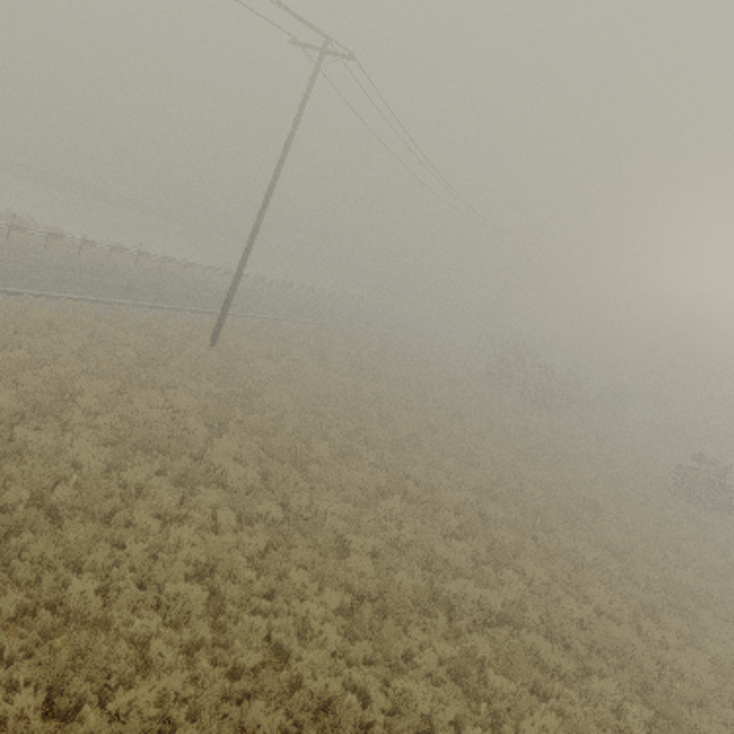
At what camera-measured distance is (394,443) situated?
21069mm

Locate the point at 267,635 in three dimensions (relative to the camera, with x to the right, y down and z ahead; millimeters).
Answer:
(-1558, 4143, 9877)

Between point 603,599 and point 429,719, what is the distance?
7.77 meters

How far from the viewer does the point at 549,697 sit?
11.3 meters

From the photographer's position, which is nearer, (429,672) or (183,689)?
(183,689)

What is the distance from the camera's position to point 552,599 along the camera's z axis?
583 inches

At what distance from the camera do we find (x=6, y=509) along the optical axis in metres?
10.2

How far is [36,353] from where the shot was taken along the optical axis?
17049 mm

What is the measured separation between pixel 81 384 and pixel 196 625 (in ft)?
26.2

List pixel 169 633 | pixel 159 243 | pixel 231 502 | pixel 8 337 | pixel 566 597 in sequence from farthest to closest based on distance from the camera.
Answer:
pixel 159 243, pixel 8 337, pixel 566 597, pixel 231 502, pixel 169 633

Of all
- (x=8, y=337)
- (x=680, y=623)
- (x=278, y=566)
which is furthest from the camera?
(x=8, y=337)

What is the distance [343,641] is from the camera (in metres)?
10.5

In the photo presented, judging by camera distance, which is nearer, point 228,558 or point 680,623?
point 228,558

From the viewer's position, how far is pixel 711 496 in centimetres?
3185

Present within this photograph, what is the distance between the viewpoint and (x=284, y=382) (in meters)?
23.5

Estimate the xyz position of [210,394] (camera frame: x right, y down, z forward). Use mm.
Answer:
(-4863, 820, 19384)

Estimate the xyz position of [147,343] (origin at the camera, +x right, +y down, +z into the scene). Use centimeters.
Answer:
(-746, -83, 2116)

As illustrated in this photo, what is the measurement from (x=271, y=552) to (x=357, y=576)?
1750 millimetres

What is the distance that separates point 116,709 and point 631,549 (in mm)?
17207

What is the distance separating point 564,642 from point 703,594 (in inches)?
304
